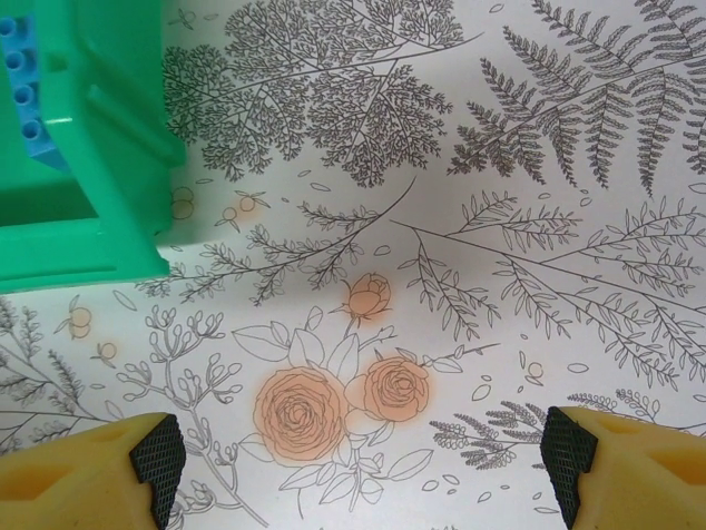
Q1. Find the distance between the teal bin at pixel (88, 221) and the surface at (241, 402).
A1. Approximately 3.6 in

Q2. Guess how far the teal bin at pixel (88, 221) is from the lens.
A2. Approximately 5.9 in

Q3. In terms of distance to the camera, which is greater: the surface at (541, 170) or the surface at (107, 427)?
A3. The surface at (541, 170)

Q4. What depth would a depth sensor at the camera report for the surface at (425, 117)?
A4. Approximately 7.5 in

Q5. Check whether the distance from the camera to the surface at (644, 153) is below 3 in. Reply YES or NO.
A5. NO

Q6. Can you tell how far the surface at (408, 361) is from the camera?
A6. Approximately 7.0 in

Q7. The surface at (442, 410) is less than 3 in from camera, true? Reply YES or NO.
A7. NO

